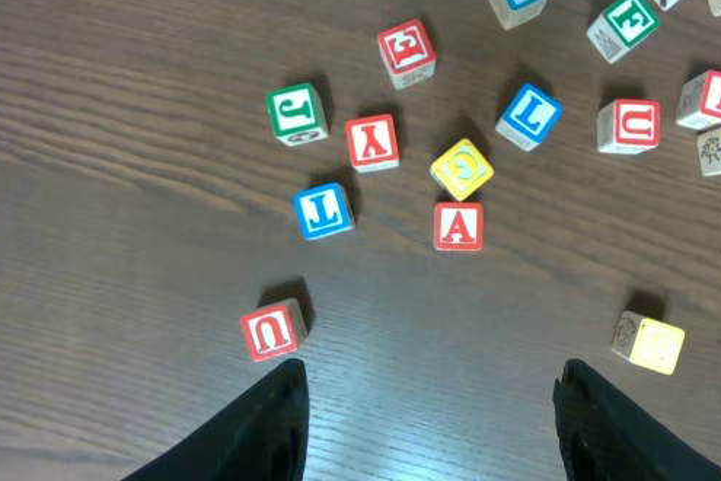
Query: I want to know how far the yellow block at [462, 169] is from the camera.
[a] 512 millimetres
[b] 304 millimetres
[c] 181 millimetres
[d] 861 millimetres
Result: b
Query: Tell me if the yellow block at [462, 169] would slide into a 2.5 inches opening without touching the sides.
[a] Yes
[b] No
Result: a
